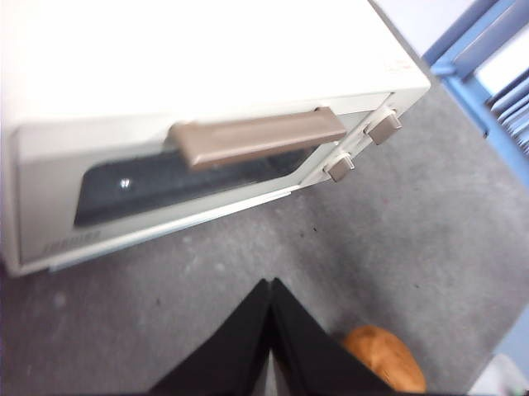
(1) alignment move for the oven at (191, 67)? Reply in plain English.
Solution: Move 4.7 centimetres to the left and 6.6 centimetres up to align with the oven at (191, 67).
(2) Along the viewing direction, how far away is the oven at (191, 67)? Reply in plain English.
Solution: It's 21.8 centimetres away.
